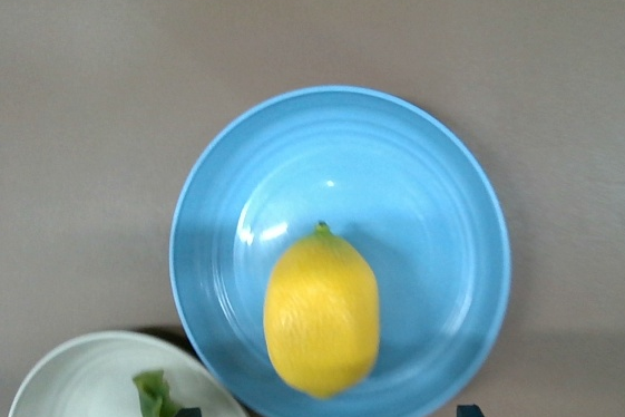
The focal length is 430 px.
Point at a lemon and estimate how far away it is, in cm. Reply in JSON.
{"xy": [322, 313], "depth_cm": 20.4}
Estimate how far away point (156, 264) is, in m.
0.295
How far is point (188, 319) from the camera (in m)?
0.263
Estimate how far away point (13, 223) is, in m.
0.316
